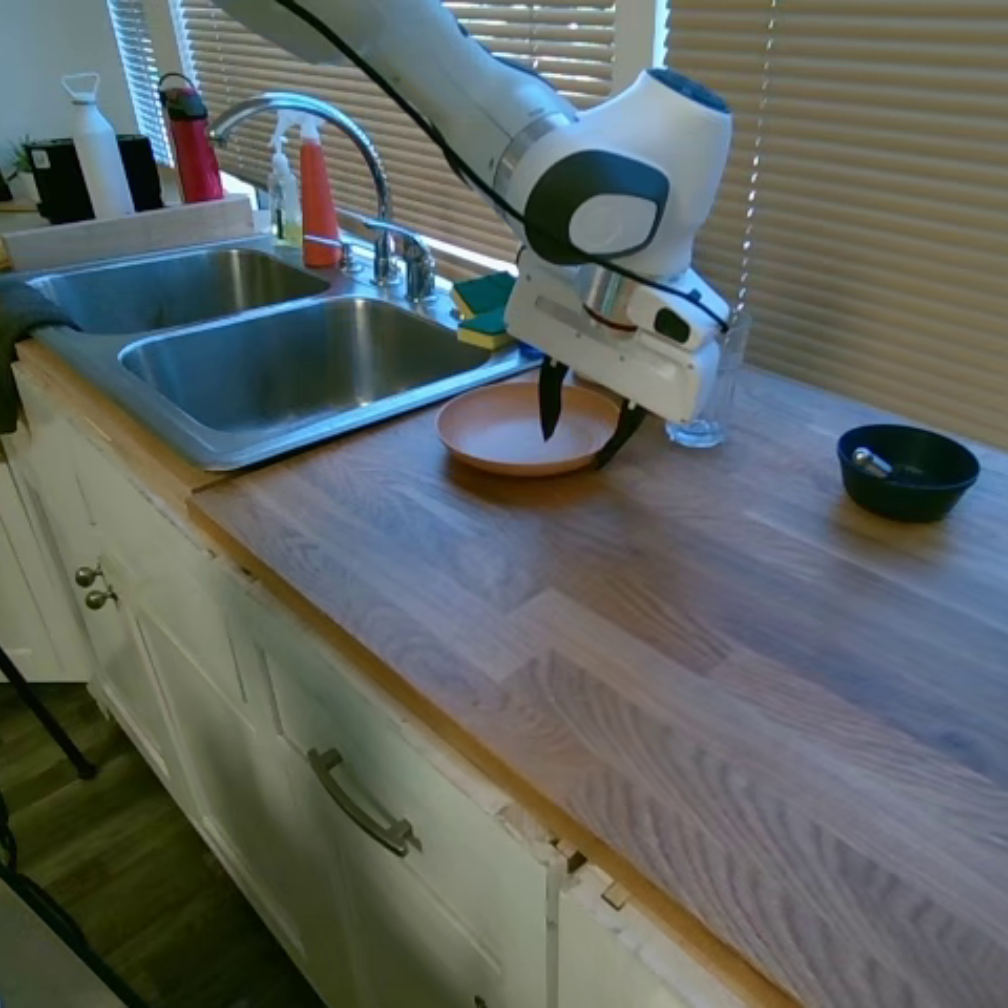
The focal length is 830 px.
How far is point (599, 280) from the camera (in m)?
0.655
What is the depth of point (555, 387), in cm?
77.4
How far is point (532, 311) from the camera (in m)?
0.736
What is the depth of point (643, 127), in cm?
55.6
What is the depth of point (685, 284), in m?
0.668
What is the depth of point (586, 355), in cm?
72.8
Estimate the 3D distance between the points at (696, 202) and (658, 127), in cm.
6.6
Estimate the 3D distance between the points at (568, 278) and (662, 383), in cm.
12.0
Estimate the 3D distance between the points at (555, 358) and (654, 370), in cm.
10.3
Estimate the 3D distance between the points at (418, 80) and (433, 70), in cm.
1.2
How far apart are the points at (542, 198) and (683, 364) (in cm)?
19.7
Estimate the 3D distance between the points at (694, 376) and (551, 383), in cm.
15.3
